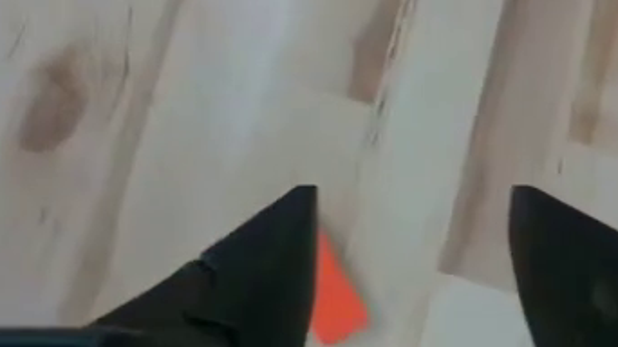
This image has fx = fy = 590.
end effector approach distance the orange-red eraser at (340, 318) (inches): 3.3
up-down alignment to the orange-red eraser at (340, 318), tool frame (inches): 3.6 down
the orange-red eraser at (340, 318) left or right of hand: left
